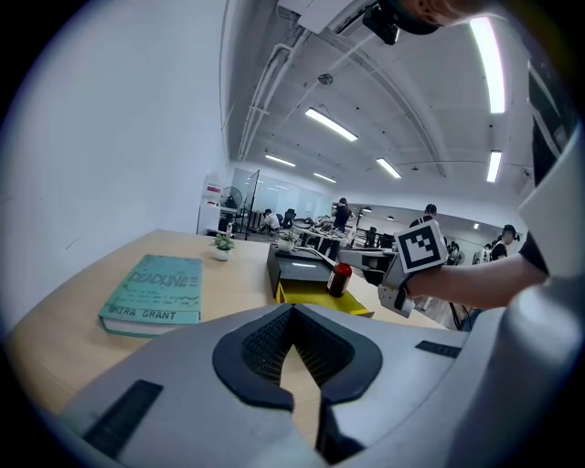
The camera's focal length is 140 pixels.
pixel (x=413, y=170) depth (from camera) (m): 3.6
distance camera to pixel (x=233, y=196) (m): 4.5
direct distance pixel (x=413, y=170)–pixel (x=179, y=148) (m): 5.9
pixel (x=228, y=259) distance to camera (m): 0.5
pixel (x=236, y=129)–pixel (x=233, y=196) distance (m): 2.2
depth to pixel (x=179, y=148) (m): 0.7
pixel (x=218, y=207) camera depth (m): 2.0
